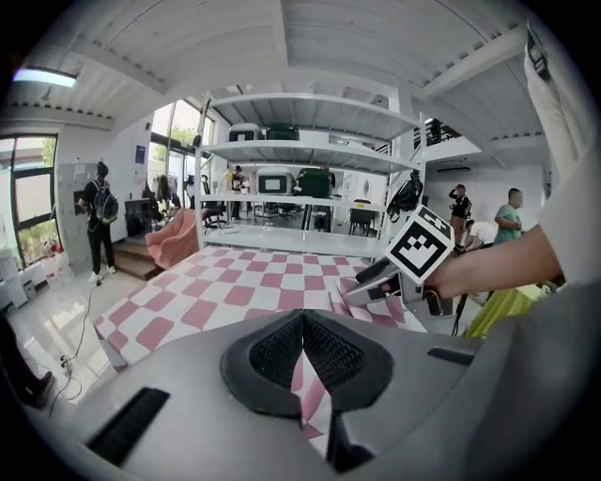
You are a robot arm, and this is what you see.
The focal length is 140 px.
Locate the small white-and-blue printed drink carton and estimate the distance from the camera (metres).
No small white-and-blue printed drink carton in view
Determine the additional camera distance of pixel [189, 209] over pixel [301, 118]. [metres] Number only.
0.513
